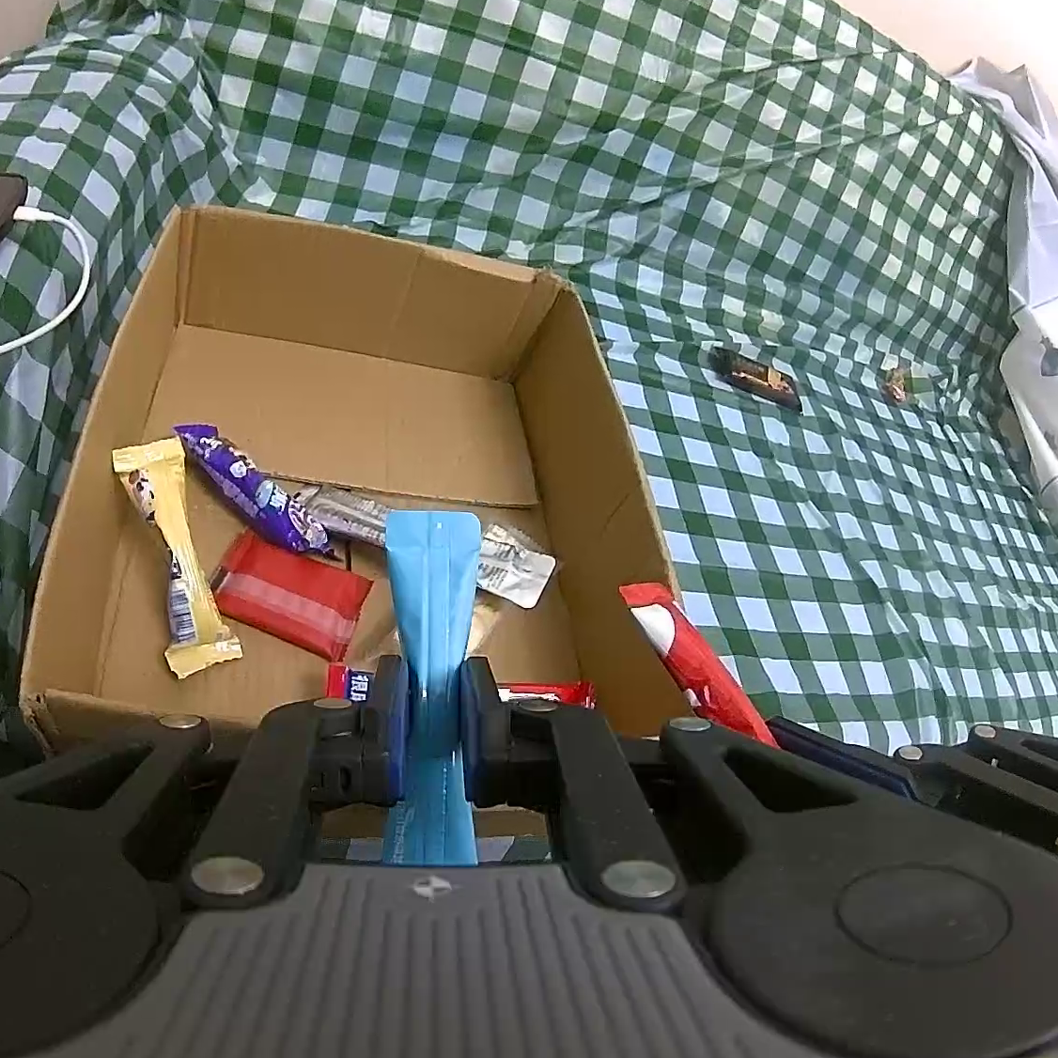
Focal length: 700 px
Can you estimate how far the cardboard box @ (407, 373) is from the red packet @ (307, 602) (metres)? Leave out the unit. 0.226
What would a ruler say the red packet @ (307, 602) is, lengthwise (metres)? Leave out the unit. 0.081
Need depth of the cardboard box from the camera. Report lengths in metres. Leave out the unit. 0.529
